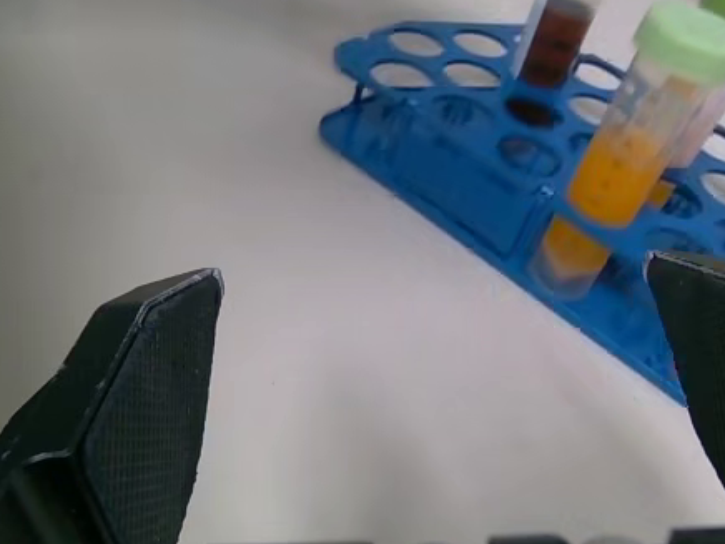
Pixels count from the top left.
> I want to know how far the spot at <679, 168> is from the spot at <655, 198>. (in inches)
0.9 inches
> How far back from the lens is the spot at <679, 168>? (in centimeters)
27.7 centimeters
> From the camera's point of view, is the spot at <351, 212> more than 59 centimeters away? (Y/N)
N
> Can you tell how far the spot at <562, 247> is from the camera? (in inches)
10.2 inches
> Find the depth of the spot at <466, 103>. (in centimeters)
28.7 centimeters
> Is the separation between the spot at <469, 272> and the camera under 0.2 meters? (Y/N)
N
